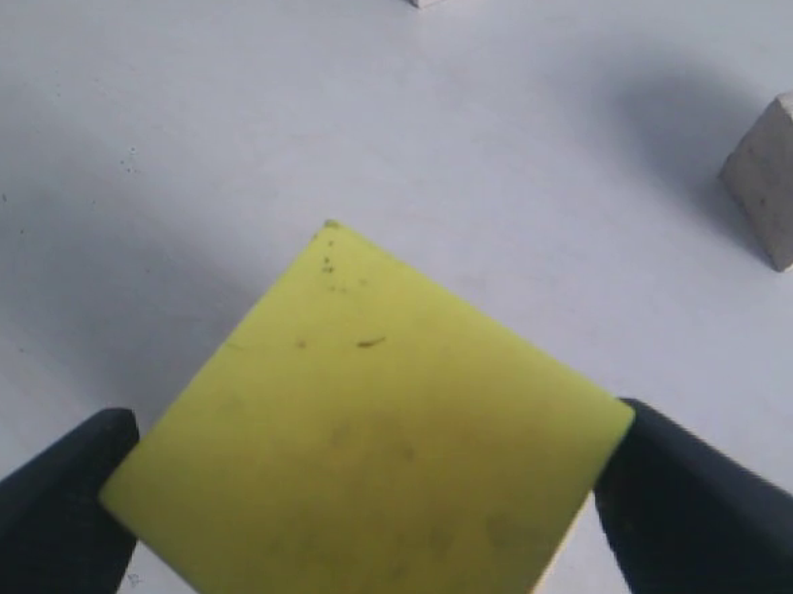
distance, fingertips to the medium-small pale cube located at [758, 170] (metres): 0.21
